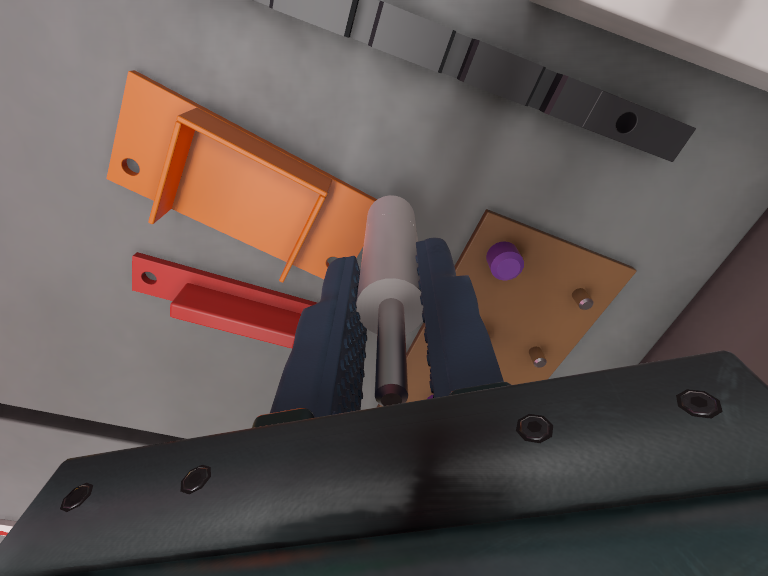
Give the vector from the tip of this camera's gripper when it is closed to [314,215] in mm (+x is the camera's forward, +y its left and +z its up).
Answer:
(75, 41, 34)

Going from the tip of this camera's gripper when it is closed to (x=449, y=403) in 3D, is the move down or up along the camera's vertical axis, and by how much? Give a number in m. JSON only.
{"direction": "down", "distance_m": 0.024}

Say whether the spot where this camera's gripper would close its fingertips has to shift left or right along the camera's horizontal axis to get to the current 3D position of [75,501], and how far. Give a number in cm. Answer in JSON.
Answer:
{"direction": "left", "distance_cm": 5.1}

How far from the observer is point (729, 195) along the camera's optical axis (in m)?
0.251

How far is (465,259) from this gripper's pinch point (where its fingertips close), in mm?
127

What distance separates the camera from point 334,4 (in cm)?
18.4

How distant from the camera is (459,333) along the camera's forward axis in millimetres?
97

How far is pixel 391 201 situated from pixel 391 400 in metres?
0.106

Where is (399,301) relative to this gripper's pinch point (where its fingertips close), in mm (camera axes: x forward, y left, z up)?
(-24, -2, -10)

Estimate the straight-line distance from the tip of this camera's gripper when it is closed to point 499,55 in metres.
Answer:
0.121

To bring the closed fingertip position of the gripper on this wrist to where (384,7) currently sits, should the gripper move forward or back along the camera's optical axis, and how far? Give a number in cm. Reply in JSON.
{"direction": "forward", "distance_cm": 3.2}

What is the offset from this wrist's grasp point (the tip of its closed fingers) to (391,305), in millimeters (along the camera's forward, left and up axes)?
(-27, 0, -11)

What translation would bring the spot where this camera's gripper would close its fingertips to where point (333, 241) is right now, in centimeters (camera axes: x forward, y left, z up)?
(11.0, 3.4, 2.3)

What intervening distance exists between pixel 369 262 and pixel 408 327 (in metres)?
0.025

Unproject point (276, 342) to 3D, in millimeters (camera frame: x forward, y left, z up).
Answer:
(273, 70, -35)

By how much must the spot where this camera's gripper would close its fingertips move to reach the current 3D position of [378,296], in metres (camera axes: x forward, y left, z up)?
(-0.024, 0.004, -0.009)

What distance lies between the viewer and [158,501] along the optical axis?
6.2 cm

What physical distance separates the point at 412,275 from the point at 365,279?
15 mm

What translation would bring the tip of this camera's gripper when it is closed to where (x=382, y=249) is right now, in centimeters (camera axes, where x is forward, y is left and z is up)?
(-0.9, 0.3, 0.7)

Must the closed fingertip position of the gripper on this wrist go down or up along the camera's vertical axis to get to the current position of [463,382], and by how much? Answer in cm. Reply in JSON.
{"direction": "down", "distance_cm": 2.5}
